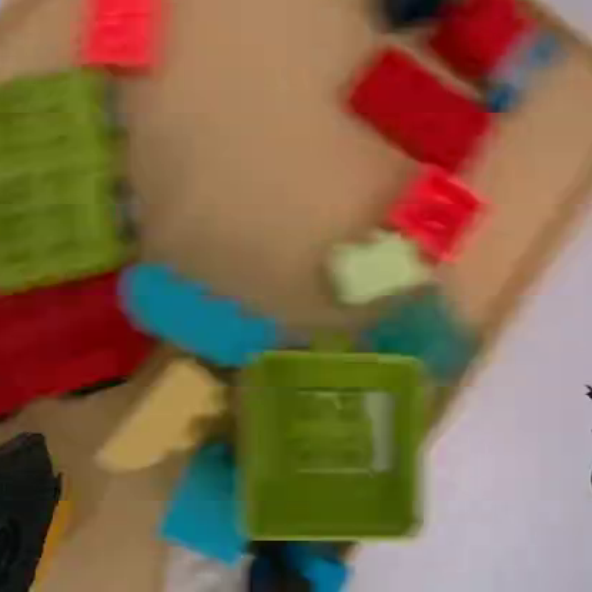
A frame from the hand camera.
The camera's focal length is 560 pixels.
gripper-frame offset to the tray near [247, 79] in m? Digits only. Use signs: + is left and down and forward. 0.036, -0.031, 0.204
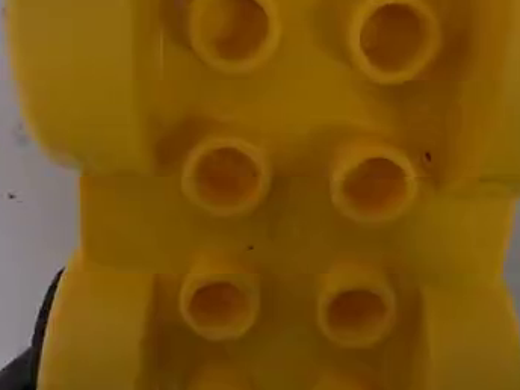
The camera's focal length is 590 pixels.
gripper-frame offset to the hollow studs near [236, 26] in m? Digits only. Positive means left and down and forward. 0.004, -0.055, -0.006
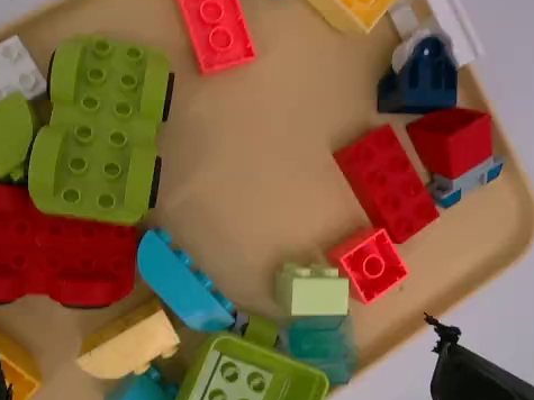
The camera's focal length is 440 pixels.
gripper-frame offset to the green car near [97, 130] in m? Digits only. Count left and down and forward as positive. 0.059, -0.014, 0.139
